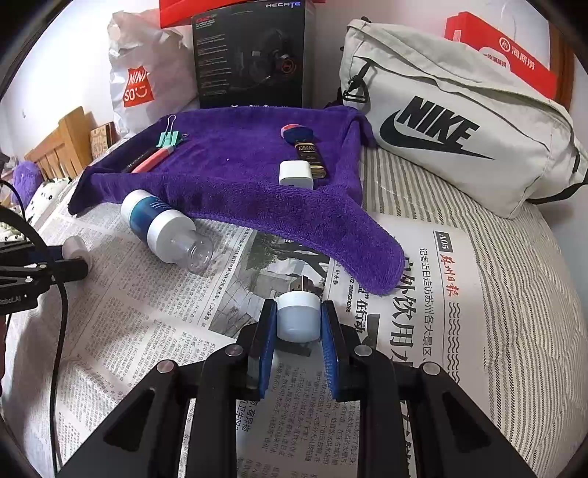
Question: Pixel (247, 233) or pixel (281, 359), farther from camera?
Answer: pixel (247, 233)

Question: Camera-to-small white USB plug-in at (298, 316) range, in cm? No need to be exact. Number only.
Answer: 11

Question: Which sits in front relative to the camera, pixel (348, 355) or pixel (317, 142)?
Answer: pixel (348, 355)

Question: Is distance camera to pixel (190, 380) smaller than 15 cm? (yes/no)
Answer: yes

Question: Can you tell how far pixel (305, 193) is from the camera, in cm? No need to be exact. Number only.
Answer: 14

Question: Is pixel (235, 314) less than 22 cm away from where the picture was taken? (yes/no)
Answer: yes

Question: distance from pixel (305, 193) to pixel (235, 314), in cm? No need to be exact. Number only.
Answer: 8

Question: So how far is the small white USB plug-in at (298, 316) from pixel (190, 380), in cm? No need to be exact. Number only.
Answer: 6

